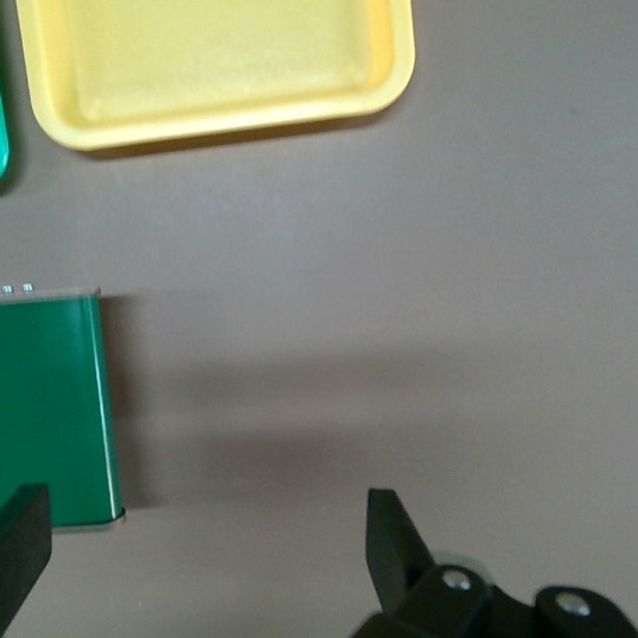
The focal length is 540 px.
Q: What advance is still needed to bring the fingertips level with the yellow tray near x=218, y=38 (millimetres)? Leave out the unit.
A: 254
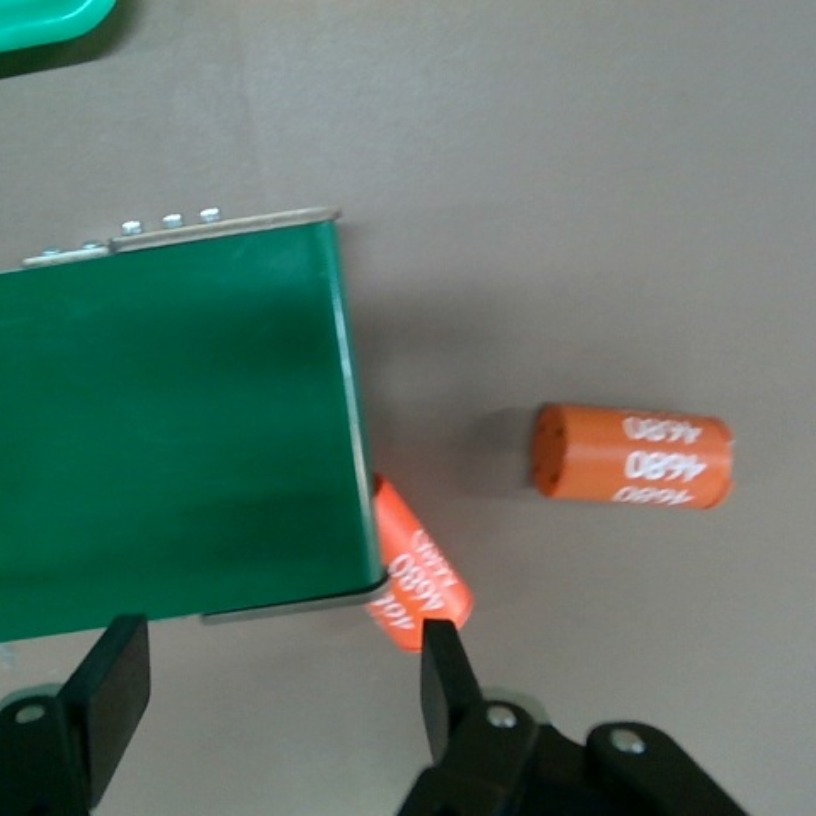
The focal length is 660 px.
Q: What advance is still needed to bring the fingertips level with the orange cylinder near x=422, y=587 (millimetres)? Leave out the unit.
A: 144
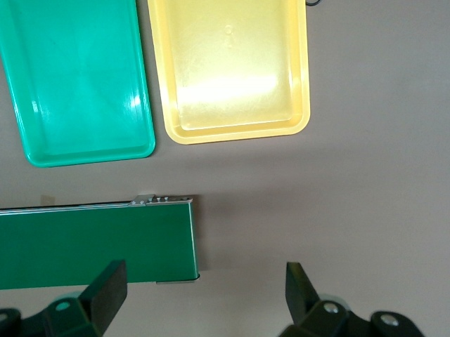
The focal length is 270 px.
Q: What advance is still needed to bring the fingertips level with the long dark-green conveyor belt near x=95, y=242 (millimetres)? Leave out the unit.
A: 324
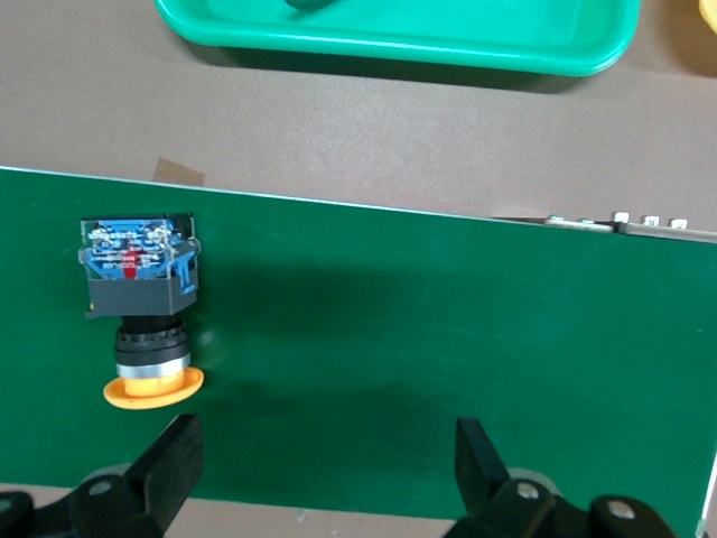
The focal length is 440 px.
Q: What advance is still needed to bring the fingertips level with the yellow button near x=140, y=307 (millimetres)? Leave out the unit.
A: 14
